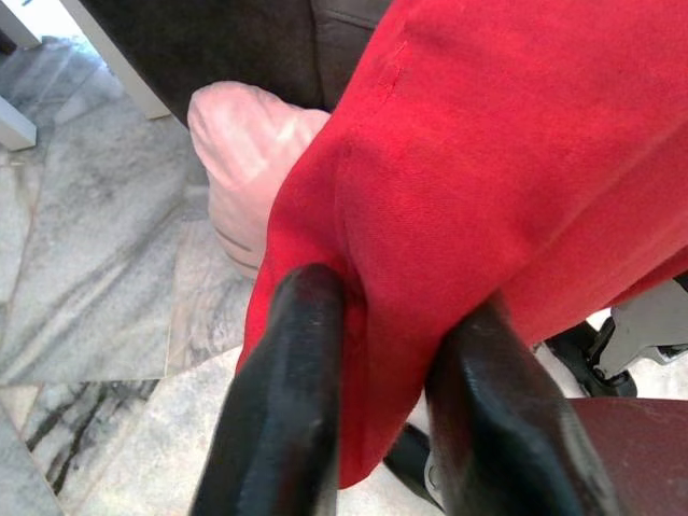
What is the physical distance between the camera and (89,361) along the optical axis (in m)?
0.681

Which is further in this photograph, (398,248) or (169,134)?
(169,134)

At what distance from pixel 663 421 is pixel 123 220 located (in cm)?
80.8

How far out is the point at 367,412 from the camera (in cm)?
8.7

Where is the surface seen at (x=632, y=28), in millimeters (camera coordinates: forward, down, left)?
(63, -34, -43)

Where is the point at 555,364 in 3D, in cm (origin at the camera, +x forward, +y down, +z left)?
(65.6, 16.2, -32.0)

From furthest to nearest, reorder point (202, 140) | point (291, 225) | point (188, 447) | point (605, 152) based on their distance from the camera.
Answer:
point (188, 447), point (202, 140), point (291, 225), point (605, 152)

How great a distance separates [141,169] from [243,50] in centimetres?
48.2

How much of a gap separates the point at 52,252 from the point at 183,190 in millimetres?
252

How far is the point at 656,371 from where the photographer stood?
2.118ft

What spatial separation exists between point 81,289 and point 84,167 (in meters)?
0.251

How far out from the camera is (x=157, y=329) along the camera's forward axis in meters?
0.690

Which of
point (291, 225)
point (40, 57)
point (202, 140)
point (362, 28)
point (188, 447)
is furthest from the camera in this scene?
point (40, 57)

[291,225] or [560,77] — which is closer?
[560,77]

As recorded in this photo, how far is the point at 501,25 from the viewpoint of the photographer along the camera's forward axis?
0.225ft

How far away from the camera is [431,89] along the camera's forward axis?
0.235 feet

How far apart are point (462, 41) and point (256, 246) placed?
0.475 m

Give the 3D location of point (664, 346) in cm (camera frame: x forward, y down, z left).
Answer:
(44.9, 9.2, -33.4)

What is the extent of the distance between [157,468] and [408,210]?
685 mm

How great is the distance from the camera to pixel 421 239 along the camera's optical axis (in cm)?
6.3

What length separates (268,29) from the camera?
39.6 cm

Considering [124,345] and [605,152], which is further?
[124,345]

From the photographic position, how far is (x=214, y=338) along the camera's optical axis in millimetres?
677
